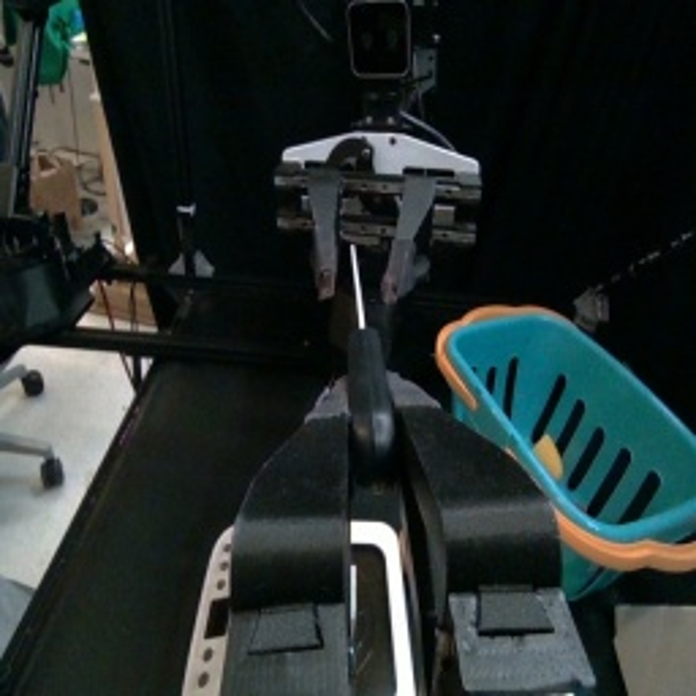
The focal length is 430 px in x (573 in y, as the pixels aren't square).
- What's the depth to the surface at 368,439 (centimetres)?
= 10.7
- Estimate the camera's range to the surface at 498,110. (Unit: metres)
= 0.575
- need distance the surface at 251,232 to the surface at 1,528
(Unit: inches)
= 43.7
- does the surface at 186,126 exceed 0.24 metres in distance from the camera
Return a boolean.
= true
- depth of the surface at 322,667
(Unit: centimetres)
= 6.9
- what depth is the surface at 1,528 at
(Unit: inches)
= 47.1
